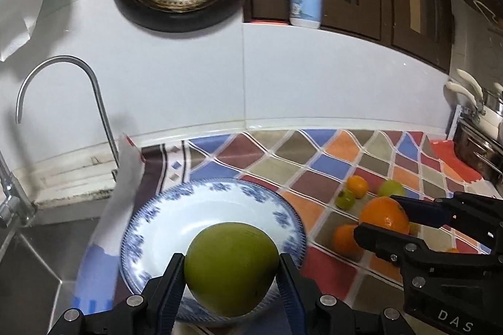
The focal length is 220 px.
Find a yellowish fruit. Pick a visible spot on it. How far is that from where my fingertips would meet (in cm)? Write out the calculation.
Where the fingertips would meet: pixel (230, 259), depth ≈ 13.1 cm
Yellowish fruit: pixel (232, 260), depth ≈ 9.3 cm
Ahead = object depth − fingertip depth = 9.3 − 13.1 = -3.8 cm
Right of the fingertips ≈ 0.1 cm
Down from the fingertips ≈ -1.0 cm
Total distance = √(ahead² + right² + down²) = √((-3.8)² + 0.1² + (-1.0)²) = 3.9 cm
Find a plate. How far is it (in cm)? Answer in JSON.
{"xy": [163, 229], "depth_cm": 27.5}
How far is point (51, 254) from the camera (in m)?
0.275
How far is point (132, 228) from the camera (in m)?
0.268
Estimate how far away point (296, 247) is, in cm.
23.5
